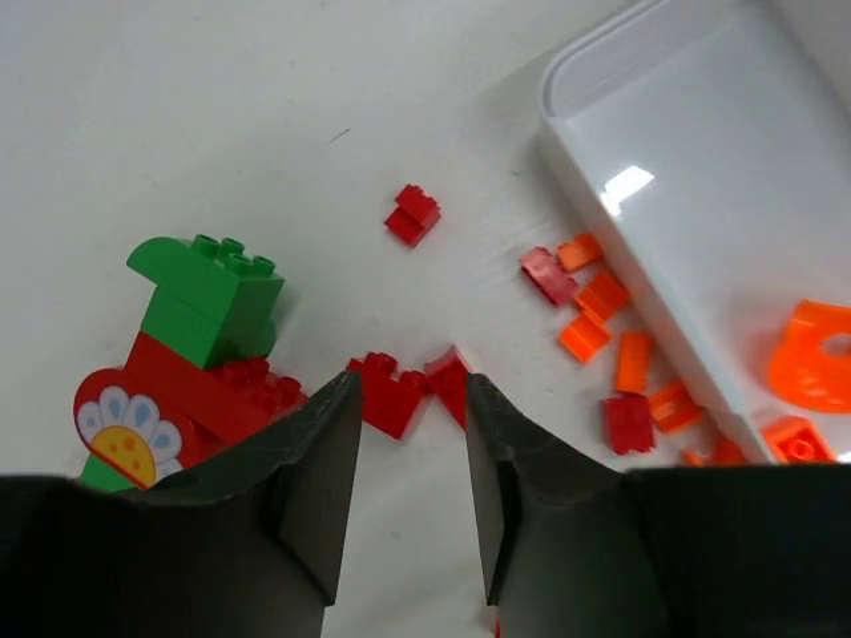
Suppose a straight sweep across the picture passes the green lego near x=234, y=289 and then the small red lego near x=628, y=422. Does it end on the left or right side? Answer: right
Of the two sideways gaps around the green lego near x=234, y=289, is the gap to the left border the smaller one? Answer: yes
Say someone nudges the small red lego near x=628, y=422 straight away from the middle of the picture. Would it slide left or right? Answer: right
